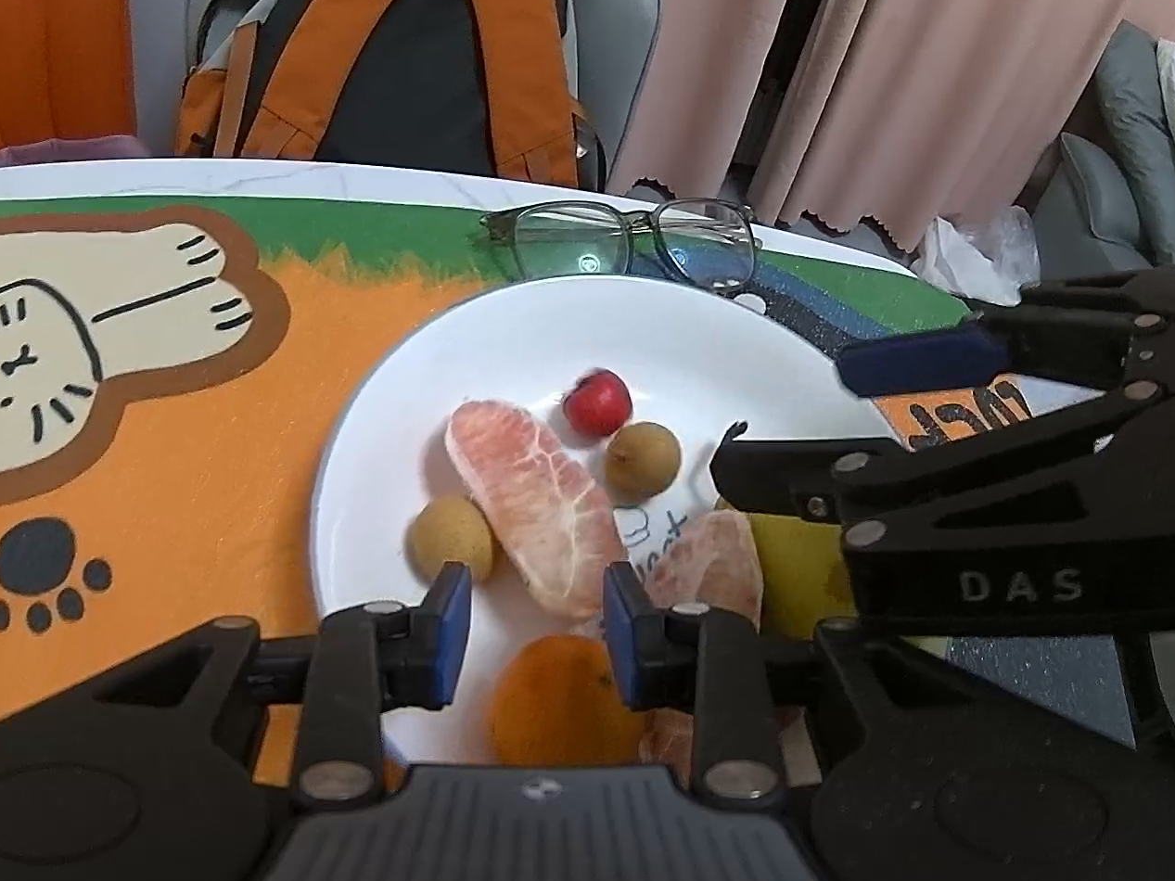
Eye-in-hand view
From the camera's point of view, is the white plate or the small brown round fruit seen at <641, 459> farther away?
the white plate
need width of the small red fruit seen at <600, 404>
24 mm
